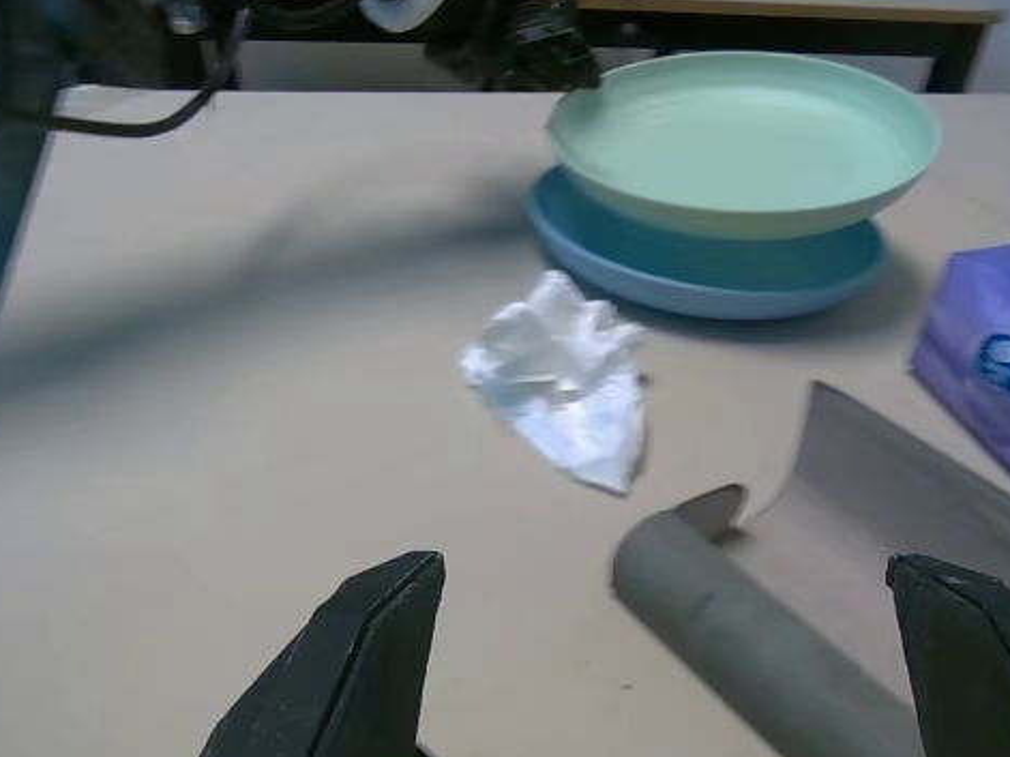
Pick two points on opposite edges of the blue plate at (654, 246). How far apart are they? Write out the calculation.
True size ≈ 15.9 cm
Edge pixels: (534, 226), (866, 283)
Size in the image = √((866 - 534)² + (283 - 226)²) = 337 px
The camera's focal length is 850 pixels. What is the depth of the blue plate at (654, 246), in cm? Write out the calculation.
Depth = focal length · true size / size in the image = 850 · 15.9 / 337 = 40.1 cm
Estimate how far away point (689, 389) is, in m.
0.352
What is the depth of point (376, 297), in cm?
38.2
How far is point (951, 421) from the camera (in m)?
0.353
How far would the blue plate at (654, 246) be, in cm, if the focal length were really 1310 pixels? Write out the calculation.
Depth = focal length · true size / size in the image = 1310 · 15.9 / 337 = 61.8 cm
